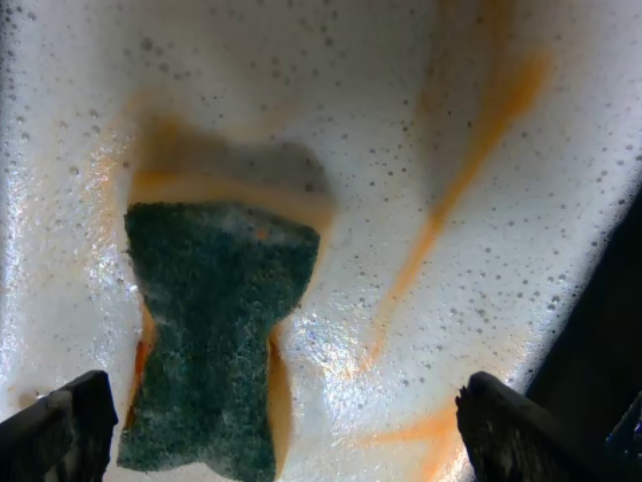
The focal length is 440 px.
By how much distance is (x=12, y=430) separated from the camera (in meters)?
0.063

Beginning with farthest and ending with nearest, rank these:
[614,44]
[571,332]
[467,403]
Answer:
1. [571,332]
2. [614,44]
3. [467,403]

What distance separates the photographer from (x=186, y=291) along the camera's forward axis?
0.364ft

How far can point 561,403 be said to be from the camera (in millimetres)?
149

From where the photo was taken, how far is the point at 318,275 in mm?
135

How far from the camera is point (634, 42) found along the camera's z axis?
0.118 m

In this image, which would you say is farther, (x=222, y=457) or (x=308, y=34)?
(x=222, y=457)

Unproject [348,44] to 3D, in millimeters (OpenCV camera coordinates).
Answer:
(7, -50, 110)

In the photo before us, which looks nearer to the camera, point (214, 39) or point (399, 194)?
point (214, 39)

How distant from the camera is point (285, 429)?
15.3cm

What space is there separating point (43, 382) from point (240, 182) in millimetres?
101

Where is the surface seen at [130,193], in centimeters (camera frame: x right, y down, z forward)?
(-5.6, -1.4, 12.3)

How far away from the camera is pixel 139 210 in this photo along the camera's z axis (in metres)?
0.105

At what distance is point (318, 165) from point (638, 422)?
15.1cm

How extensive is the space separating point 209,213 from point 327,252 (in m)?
0.041

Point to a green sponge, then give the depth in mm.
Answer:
(214, 336), 115 mm

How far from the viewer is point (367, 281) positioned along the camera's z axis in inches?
5.40

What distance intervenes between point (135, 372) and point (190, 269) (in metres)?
0.061
